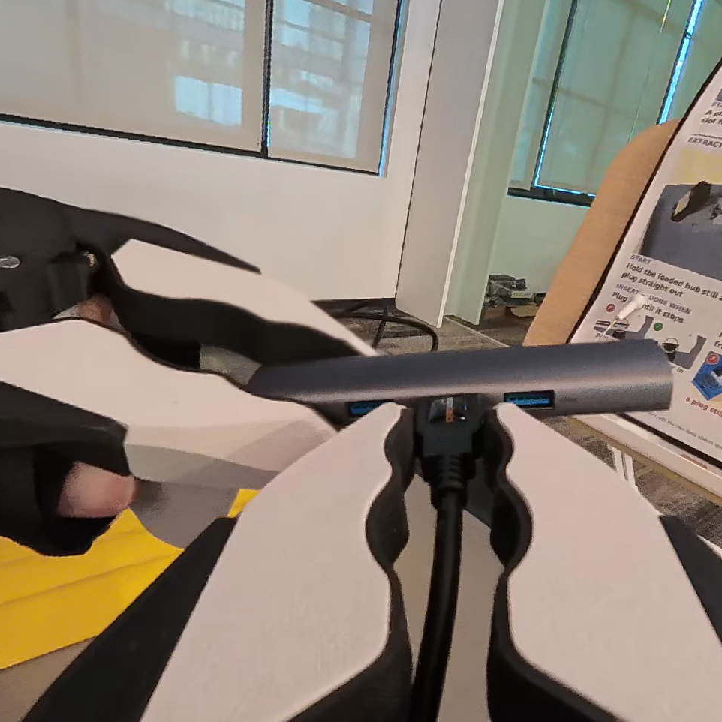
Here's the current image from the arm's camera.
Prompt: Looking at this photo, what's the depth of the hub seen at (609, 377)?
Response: Approximately 14.4 centimeters.

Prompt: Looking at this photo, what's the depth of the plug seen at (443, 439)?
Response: Approximately 13.1 centimeters.

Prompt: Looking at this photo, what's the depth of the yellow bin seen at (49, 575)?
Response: Approximately 32.9 centimeters.

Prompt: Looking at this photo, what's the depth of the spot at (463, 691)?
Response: Approximately 34.1 centimeters.

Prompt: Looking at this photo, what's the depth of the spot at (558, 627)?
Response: Approximately 6.9 centimeters.

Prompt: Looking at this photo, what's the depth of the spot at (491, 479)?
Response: Approximately 12.1 centimeters.

